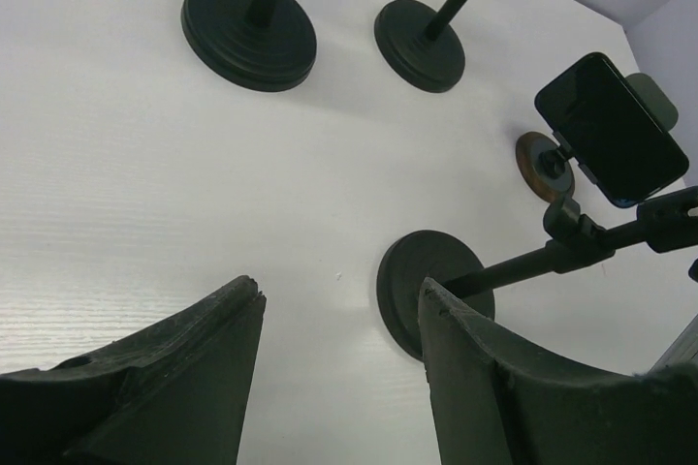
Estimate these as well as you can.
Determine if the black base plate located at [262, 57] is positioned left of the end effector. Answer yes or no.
Yes
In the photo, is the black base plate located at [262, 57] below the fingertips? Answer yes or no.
No.
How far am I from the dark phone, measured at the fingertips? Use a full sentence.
From the fingertips, the distance to the dark phone comes to 385 mm.
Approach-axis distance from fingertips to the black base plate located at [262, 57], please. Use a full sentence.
The black base plate located at [262, 57] lies ahead of the gripper tips, along the gripper axis, by 241 mm.
